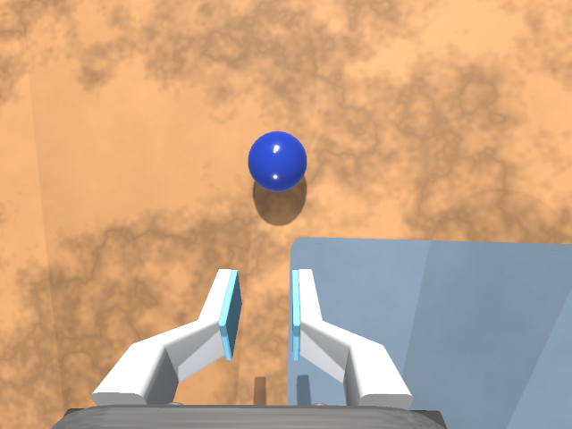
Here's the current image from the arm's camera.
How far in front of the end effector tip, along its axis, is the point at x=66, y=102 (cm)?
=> 17.2 cm
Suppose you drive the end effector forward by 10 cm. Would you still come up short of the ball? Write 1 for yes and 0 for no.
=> 0
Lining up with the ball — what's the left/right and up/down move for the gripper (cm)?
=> right: 0.2 cm and up: 2.5 cm
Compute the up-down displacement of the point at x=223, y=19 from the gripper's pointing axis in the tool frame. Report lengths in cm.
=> up: 10.7 cm
